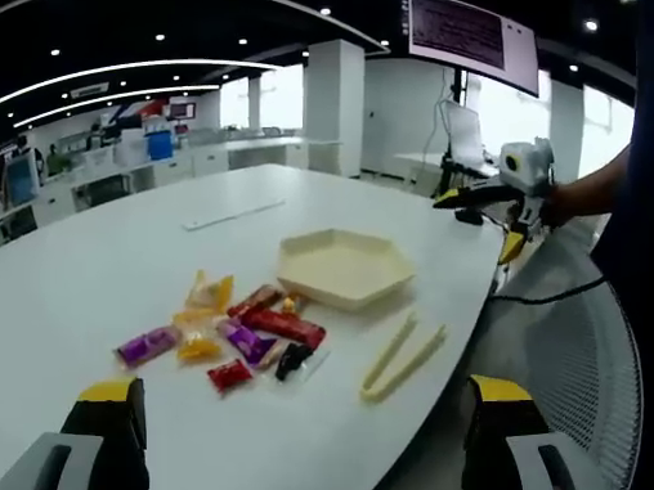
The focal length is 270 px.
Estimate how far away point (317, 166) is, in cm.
449.2
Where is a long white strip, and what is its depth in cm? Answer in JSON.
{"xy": [180, 88], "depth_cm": 535.4}
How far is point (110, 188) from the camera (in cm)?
254.5
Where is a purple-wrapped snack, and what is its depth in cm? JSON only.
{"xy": [149, 345], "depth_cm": 25.9}
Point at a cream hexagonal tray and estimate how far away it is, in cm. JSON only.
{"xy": [340, 268], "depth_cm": 43.6}
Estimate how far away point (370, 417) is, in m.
0.212
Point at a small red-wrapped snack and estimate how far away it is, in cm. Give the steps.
Position in the image: (281, 324)
Endpoints: (249, 314), (323, 339)
Size in pixels = sqrt((323 - 249)^2 + (339 - 314)^2) = 78 px
True size: about 9.2 cm
Distance = focal length * true size / size in pixels = 270 * 9.2 / 78 = 31.8 cm
